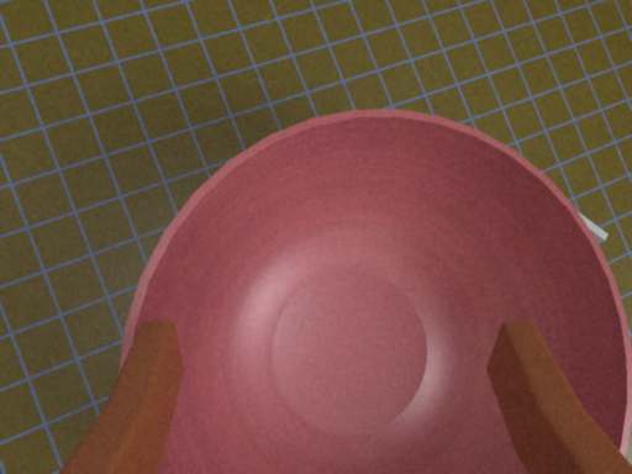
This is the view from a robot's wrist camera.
Q: Of the point at column 6, row 328 and the bowl seen at column 374, row 301, which do my fingertips lie closer to?
A: bowl seen at column 374, row 301
Q: Fingertips to the point at column 90, row 306: how far? (in meters) Just the number.
A: 0.128
Q: how far forward must the claw go to be level with the point at column 32, row 468
(in meters) Just the number.
A: 0.013
Q: How far must I translate sideways so my jaws align with the point at column 32, row 468? (in meters) Just the number. Count left as positive.
A: +0.124
